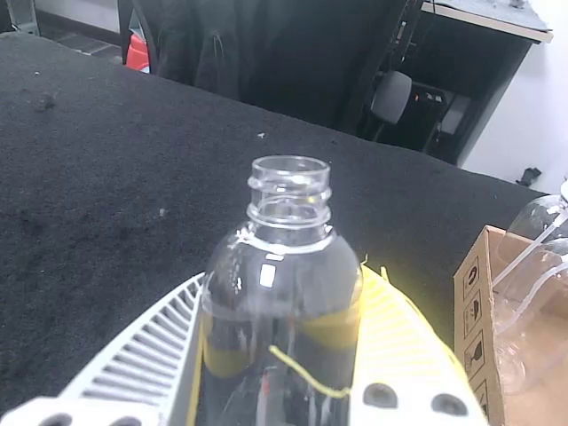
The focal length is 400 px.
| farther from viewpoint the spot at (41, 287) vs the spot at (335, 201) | spot at (335, 201) |
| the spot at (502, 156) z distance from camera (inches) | 65.8 |
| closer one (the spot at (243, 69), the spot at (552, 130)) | spot at (243, 69) |
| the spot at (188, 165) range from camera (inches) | 14.2 |
